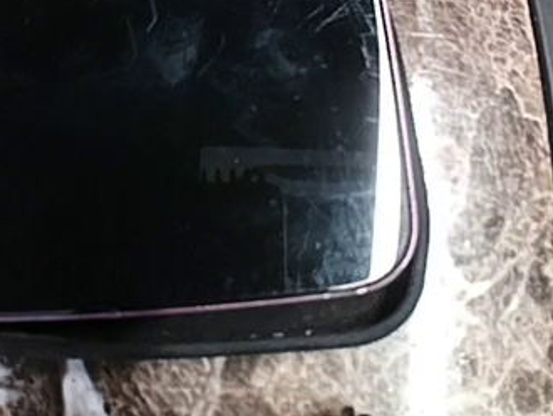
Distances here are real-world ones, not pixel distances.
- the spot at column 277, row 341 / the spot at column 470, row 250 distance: 4.1cm
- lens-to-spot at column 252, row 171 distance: 9.4cm
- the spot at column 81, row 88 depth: 9.4cm
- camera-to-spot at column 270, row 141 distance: 9.5cm
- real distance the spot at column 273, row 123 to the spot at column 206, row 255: 2.5cm
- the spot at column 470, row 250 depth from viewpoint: 11.0cm
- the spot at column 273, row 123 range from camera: 9.6cm
